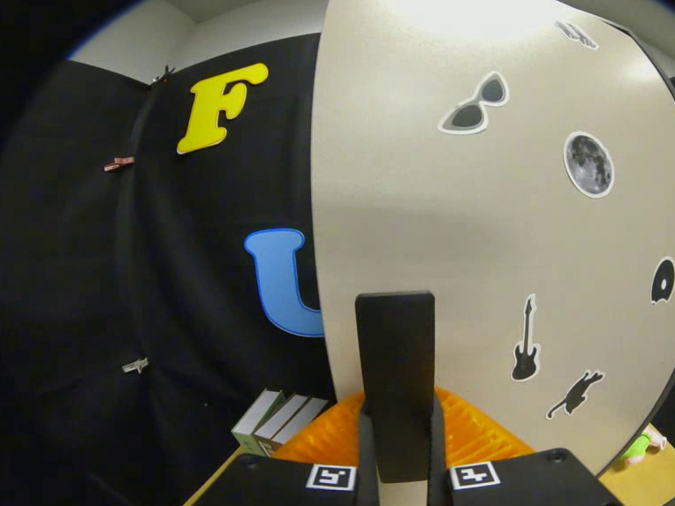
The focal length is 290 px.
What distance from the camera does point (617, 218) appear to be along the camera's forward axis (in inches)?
4.75

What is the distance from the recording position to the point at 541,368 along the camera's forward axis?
140 mm

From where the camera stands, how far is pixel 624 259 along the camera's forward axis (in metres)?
0.12

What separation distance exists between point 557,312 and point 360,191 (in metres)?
0.14

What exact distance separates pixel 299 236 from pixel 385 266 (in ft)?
1.96

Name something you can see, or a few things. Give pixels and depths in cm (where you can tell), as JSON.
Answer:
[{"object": "moon", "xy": [587, 165], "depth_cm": 12.2}, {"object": "cat", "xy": [575, 393], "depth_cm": 13.5}, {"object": "light wooden tabletop", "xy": [656, 479]}, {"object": "guitar", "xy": [523, 351], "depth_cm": 14.1}]

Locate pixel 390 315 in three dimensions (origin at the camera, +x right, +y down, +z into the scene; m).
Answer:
(0.021, 0.030, 0.116)

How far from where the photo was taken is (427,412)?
111mm

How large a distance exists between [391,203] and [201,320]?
0.89m

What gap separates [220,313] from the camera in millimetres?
840

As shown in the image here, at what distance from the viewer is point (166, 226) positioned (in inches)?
32.89

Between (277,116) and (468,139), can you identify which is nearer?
(468,139)

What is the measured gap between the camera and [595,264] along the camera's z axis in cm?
12.8

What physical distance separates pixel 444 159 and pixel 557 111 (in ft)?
0.30

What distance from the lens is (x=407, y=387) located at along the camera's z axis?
0.375ft

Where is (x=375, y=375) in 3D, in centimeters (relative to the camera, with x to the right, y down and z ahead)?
(1.5, 6.2, 11.6)

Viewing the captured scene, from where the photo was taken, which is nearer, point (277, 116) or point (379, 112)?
point (379, 112)
